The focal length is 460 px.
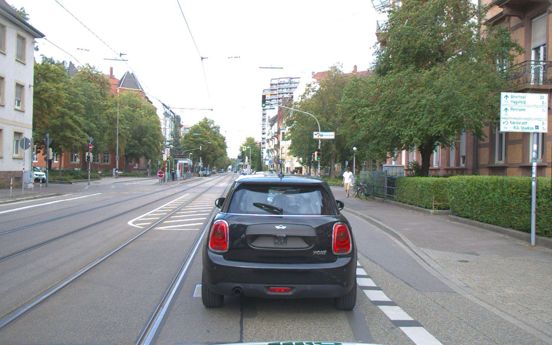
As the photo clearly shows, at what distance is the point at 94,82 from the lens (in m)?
71.5

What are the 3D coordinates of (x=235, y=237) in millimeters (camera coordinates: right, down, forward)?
(-444, 643, 4589)

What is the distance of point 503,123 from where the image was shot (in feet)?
30.5

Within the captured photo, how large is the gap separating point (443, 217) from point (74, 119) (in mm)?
46355

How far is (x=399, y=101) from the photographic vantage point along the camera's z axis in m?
18.0

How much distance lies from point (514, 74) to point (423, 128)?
20.3 ft

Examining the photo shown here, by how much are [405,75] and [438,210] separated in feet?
17.0

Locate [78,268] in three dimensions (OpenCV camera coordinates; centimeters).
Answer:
(-308, 143, 706)

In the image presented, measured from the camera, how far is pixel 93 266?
7.13 meters

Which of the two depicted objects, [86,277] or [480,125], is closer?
[86,277]

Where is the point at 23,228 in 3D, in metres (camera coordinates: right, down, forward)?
(-6.47, 1.40, 11.67)

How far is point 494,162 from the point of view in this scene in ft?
71.3

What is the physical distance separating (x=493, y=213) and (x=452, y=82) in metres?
5.71

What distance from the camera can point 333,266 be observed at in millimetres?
4586

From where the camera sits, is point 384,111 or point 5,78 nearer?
point 384,111

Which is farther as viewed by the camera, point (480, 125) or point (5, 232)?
point (480, 125)

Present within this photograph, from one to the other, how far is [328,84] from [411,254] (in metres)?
45.5

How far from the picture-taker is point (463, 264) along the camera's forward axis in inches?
307

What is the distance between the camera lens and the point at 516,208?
10.5m

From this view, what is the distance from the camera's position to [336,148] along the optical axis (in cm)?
5511

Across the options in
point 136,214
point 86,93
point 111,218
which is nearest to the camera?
point 111,218

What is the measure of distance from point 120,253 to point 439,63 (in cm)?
1585

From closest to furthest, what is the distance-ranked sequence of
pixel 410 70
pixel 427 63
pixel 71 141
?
pixel 410 70 < pixel 427 63 < pixel 71 141
